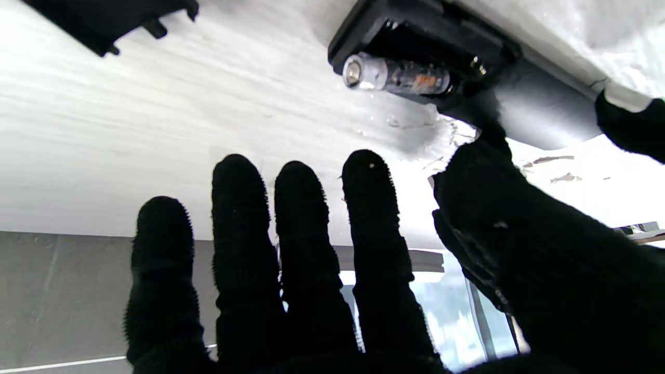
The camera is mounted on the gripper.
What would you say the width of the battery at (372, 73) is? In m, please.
0.010m
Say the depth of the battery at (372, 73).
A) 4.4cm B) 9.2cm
B
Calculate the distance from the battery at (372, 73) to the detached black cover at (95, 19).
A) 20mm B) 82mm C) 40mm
B
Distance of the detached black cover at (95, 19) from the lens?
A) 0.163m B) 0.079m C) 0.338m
B
